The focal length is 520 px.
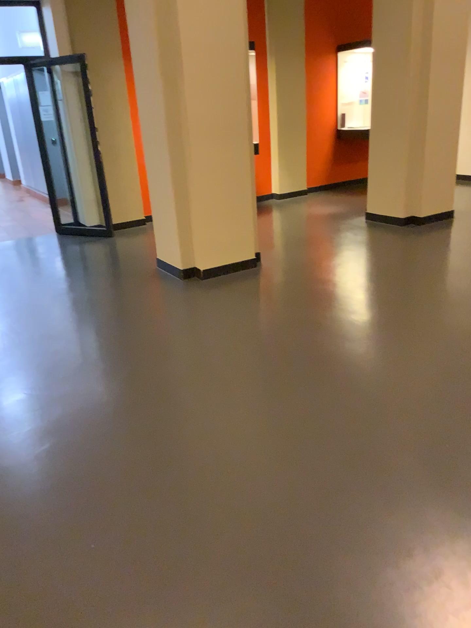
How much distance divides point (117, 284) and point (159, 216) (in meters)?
0.70

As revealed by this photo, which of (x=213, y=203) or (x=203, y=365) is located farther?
(x=213, y=203)

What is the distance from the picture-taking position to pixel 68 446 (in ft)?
7.72

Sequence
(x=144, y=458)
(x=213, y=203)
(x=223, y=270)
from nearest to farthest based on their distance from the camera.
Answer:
(x=144, y=458) → (x=213, y=203) → (x=223, y=270)

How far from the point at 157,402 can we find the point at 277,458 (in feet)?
2.52

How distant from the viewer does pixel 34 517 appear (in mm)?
1943

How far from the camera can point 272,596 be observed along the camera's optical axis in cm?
157

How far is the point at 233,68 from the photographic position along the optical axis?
4113 millimetres

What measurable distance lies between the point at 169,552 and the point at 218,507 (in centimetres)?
25

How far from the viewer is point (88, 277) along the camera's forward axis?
15.5 ft

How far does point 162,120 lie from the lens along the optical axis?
4.12 metres

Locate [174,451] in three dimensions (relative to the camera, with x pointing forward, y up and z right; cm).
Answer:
(227, -63, -26)

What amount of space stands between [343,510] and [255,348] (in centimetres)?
140

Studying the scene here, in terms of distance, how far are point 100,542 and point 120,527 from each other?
3.3 inches

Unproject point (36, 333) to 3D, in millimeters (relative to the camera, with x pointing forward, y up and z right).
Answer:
(3604, -184, -1368)

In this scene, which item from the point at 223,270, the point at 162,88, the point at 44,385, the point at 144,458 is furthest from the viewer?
the point at 223,270

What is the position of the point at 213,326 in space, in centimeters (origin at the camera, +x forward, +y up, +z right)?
(352, -13, -14)

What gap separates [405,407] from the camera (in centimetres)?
246

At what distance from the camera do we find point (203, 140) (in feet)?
13.7

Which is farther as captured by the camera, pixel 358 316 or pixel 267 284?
pixel 267 284

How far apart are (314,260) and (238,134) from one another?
1.31 metres

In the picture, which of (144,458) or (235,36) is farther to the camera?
(235,36)

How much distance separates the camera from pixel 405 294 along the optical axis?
3.84 metres
